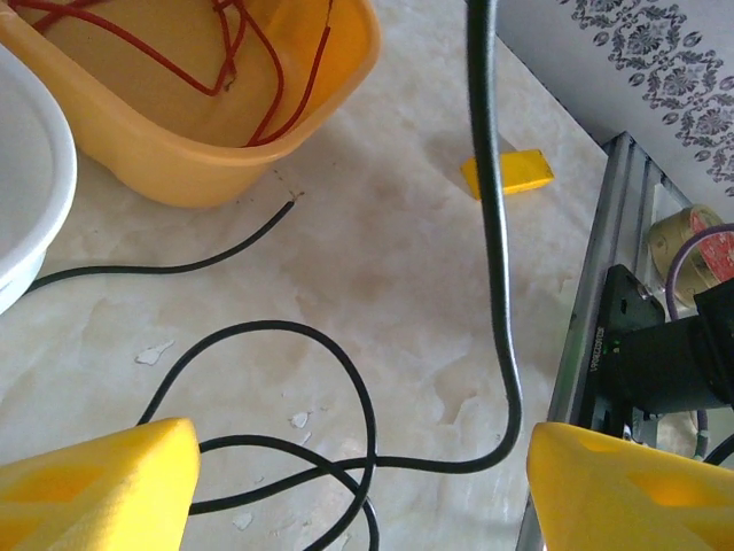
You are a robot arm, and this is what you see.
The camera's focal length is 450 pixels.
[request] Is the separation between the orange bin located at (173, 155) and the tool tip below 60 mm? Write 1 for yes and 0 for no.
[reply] 0
